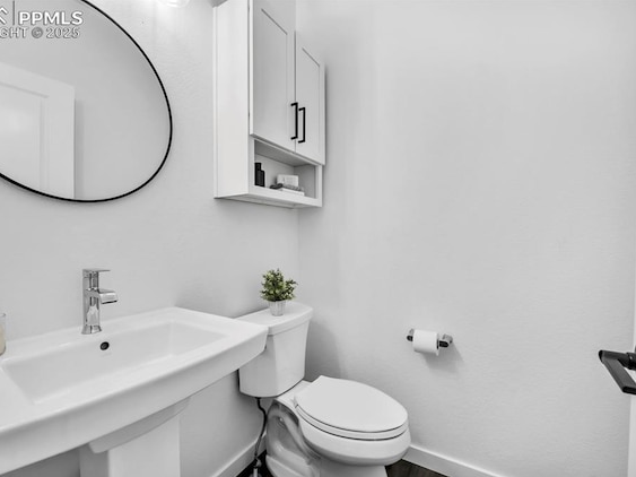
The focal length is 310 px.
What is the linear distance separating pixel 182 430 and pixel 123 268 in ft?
2.18

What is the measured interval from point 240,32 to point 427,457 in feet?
6.92

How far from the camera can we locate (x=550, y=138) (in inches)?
51.1

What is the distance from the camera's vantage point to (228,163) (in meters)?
1.30

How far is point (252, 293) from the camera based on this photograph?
153 cm

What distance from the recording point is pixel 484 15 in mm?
1406

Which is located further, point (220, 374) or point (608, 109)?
point (608, 109)

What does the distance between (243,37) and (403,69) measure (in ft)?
2.64

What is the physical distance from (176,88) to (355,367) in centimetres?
159

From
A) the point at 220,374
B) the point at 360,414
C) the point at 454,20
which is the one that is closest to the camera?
the point at 220,374

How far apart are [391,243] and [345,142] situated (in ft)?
2.03

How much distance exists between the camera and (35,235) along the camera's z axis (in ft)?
2.63

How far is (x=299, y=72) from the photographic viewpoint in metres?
1.55

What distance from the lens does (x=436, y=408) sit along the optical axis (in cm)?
151

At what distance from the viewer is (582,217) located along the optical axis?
125 centimetres

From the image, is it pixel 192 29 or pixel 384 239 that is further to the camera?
pixel 384 239

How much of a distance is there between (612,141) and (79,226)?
1870 millimetres

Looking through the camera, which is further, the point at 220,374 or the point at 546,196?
the point at 546,196

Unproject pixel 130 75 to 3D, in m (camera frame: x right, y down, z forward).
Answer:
(-0.65, -0.57, 1.04)

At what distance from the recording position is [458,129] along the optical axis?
1.46m

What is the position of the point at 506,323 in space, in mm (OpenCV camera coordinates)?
(807, 367, 1368)

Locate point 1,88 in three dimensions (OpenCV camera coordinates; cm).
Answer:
(-81, -38, 75)

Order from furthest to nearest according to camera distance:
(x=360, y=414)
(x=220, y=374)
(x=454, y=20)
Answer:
(x=454, y=20), (x=360, y=414), (x=220, y=374)
